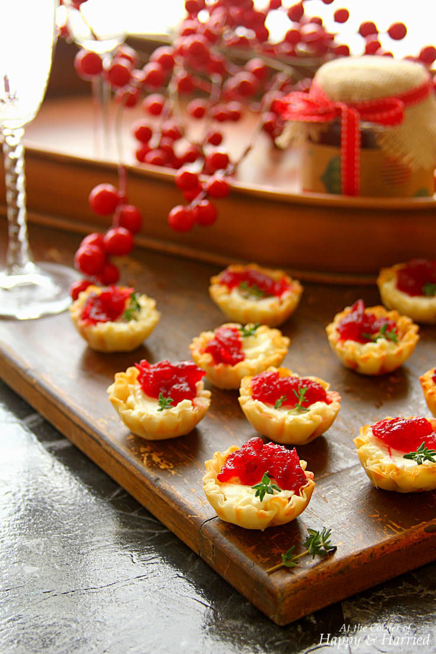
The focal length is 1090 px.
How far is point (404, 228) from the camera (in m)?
0.648
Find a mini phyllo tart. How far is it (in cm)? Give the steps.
Position in the image: (257, 485)
Endpoints: (202, 481), (313, 488)
Size in the image = sqrt((313 - 202)^2 + (488 - 481)^2) = 111 px
True size ≈ 4.6 cm
Distance from the camera = focal length * true size / size in the image = 1090 * 4.6 / 111 = 45.2 cm
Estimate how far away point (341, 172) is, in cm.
64.1
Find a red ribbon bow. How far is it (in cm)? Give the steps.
Position in the image: (348, 121)
Endpoints: (282, 116), (427, 96)
Size in the image = sqrt((427 - 282)^2 + (116 - 96)^2) = 146 px
True size ≈ 8.5 cm
Distance from the camera = focal length * true size / size in the image = 1090 * 8.5 / 146 = 63.5 cm
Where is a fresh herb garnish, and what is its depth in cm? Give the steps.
Position in the image: (313, 548)
Endpoints: (266, 571), (329, 537)
Size in the image = sqrt((329 - 266)^2 + (571 - 537)^2) = 72 px
True size ≈ 2.9 cm
Distance from the camera = focal length * true size / size in the image = 1090 * 2.9 / 72 = 43.9 cm
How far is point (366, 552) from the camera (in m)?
0.442
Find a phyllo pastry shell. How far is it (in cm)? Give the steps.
Position in the image: (246, 499)
Endpoints: (204, 484), (303, 509)
Size in the image = sqrt((303 - 204)^2 + (509 - 484)^2) = 102 px
True size ≈ 4.2 cm
Distance from the camera = focal length * true size / size in the image = 1090 * 4.2 / 102 = 44.9 cm
